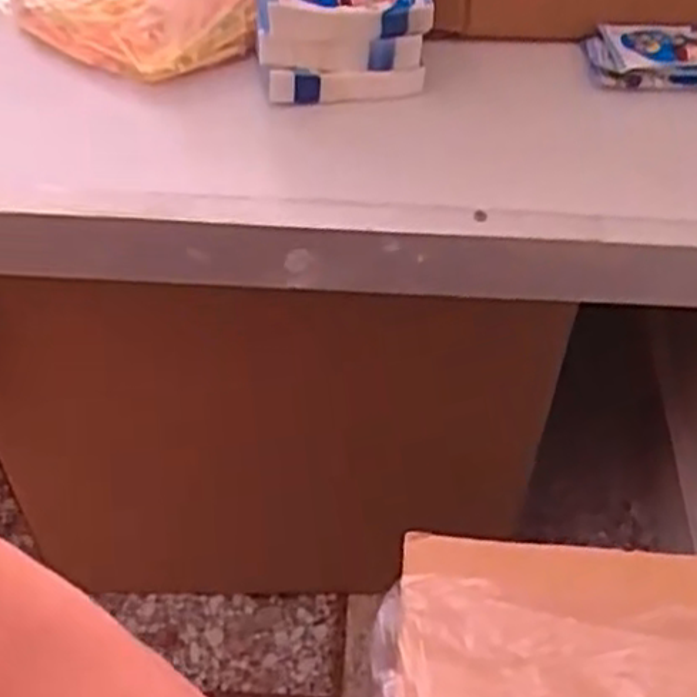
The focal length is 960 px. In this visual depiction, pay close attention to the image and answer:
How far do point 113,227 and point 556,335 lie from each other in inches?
15.14

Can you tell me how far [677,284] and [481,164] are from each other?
0.522 feet

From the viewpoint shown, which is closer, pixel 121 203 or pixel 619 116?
pixel 121 203

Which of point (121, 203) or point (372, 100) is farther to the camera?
point (372, 100)

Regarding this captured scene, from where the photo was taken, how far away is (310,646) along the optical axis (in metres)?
1.071

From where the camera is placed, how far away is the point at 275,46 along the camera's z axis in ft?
1.930

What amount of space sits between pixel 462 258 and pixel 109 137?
29.9 cm

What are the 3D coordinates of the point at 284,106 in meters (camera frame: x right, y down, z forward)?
(-0.042, -0.161, 0.635)

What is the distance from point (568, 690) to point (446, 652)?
4.8 centimetres

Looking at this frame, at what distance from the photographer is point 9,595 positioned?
0.947ft

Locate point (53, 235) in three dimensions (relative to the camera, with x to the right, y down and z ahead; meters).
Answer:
(-0.170, -0.066, 0.567)

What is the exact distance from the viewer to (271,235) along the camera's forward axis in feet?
1.828

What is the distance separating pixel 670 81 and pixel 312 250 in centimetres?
28.8

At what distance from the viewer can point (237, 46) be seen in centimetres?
64.4

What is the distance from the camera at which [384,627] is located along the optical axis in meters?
0.386

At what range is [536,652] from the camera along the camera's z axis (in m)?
0.376

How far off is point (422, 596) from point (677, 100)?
429 mm

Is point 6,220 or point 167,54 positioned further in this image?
point 167,54

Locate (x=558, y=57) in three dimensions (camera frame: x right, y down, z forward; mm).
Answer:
(147, -205, 660)

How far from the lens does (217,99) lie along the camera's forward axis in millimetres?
657

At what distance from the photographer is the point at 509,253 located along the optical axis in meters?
0.560
